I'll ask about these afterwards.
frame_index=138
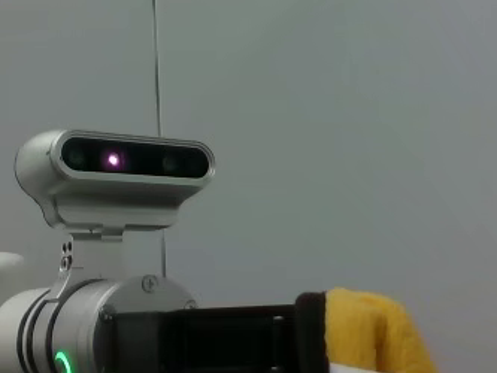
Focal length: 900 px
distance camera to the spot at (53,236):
76.9 cm
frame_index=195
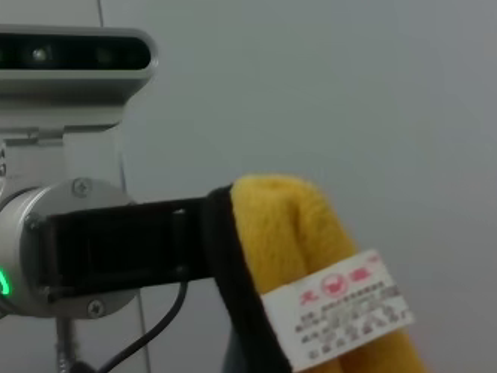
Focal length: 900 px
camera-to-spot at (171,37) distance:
80.0 cm
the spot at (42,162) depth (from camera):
43.3 cm
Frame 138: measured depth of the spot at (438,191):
87.0 cm
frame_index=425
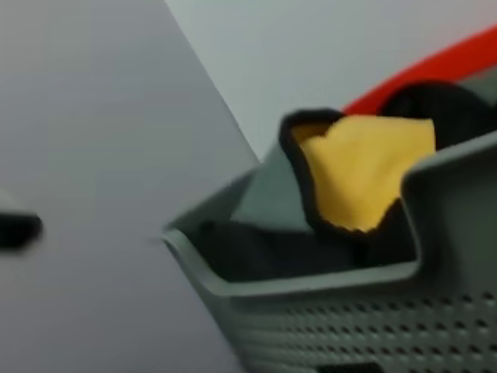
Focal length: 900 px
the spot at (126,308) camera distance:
83.5 cm
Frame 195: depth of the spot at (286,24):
83.2 cm
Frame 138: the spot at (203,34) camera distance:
84.3 cm
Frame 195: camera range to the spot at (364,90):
84.3 cm
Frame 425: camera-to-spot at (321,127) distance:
53.8 cm
